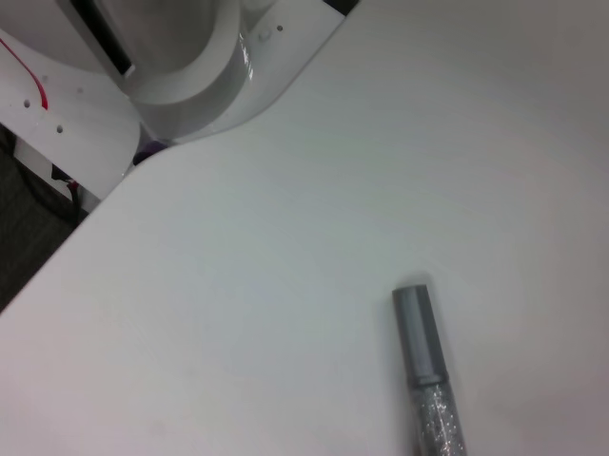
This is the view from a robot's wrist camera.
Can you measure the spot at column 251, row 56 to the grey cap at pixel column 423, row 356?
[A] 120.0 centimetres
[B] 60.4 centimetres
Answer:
B
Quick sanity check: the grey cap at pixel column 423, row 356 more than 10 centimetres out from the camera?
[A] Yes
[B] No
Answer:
A
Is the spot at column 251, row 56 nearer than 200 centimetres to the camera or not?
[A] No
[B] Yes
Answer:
B
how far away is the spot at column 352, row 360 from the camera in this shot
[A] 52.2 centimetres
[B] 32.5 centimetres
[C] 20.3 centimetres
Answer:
C
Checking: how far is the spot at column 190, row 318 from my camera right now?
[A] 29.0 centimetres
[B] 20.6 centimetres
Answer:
B
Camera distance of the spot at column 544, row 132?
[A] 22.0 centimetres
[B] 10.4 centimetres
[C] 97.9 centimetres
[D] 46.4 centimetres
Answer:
A
